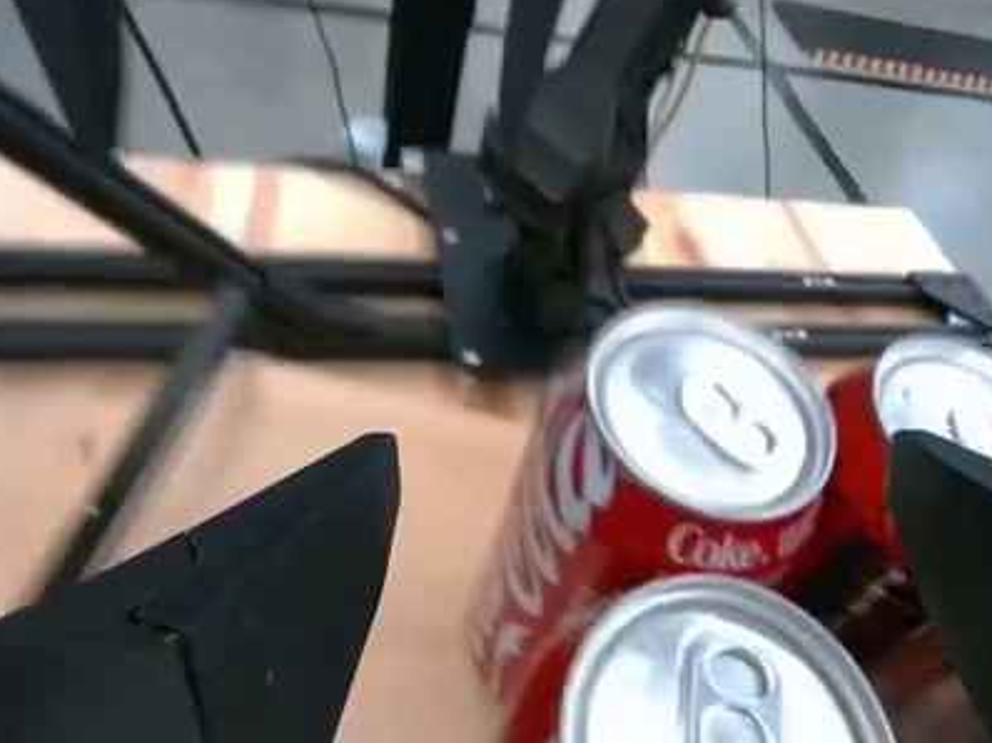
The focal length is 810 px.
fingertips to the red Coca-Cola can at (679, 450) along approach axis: 1.8 inches
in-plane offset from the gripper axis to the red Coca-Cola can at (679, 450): right: 0.4 inches, down: 1.0 inches
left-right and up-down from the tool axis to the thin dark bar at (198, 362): left: 5.1 inches, down: 1.7 inches
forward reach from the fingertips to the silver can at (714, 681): 0.2 inches
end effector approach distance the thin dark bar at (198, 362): 5.2 inches
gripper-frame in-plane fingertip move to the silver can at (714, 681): right: 0.4 inches, down: 1.8 inches
